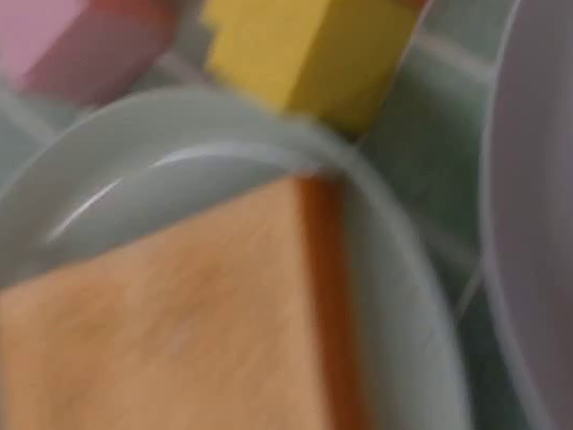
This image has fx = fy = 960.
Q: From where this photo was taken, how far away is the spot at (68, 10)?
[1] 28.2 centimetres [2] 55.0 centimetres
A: 1
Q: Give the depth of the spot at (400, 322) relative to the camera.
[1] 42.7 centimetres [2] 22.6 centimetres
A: 2
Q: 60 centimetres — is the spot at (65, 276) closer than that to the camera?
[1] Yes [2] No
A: 1
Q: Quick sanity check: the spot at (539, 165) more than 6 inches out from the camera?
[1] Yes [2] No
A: 1
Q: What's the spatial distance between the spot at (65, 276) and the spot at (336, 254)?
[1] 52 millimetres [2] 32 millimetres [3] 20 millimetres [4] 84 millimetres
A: 4
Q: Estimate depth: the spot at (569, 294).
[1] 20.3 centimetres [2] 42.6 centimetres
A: 1
